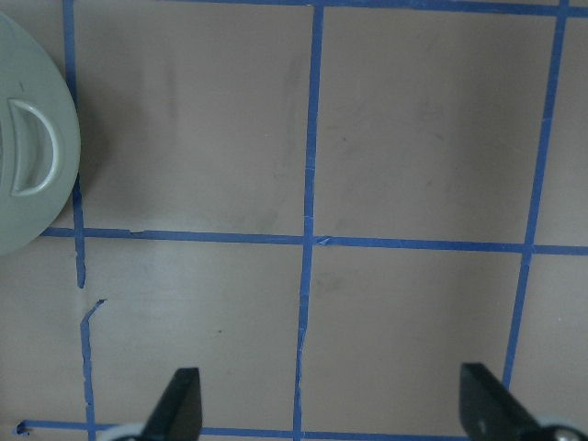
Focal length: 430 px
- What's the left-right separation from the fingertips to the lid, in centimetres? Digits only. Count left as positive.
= +21.6
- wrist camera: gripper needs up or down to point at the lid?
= up
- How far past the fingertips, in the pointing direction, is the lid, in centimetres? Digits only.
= 18.6
